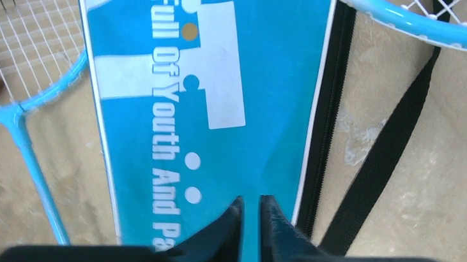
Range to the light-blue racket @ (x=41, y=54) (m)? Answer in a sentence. Its depth is about 0.214 meters.
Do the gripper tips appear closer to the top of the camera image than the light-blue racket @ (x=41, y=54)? No.
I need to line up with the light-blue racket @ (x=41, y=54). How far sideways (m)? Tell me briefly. Looks like 0.174 meters left.
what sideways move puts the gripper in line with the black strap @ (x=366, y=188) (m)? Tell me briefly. Should be 0.070 meters right.
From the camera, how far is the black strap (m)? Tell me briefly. About 0.181 meters.
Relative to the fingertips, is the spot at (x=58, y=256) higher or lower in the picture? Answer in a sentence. The spot at (x=58, y=256) is lower in the picture.
